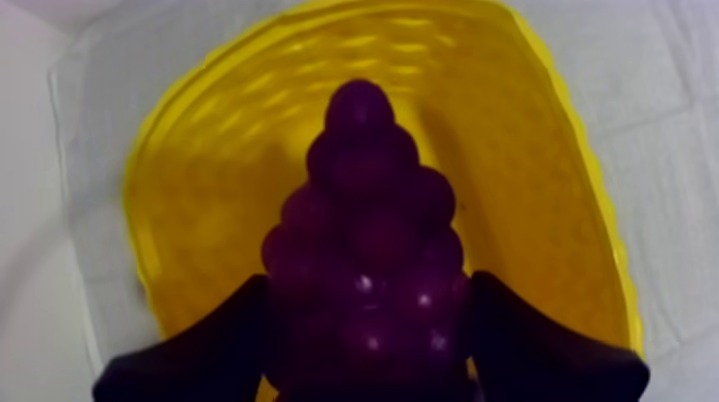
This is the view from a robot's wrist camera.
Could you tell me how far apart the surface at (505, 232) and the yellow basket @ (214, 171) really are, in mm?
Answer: 169
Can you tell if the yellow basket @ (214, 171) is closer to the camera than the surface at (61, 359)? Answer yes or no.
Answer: yes
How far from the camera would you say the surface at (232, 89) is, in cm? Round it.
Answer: 19
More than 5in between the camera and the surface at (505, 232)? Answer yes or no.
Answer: yes
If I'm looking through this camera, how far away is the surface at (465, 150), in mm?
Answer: 242
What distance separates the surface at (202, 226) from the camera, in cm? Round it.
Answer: 21
